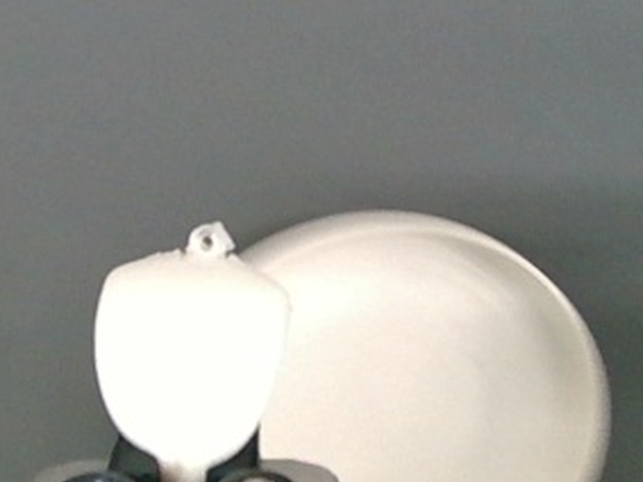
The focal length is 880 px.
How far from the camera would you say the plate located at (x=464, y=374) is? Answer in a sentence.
It's roughly 42.1 centimeters from the lens.

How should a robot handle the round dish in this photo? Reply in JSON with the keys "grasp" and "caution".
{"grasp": "pinch the rim gently from the side", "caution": "keep it level and avoid knocking it, as it may be breakable"}

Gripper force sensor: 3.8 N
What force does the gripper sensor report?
3.8 N

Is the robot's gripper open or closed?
Closed around a white object

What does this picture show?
A white, spatula-like utensil with a small loop at its end is in front of a round cream dish on a plain grey surface, with dark gripper parts at the bottom edge.

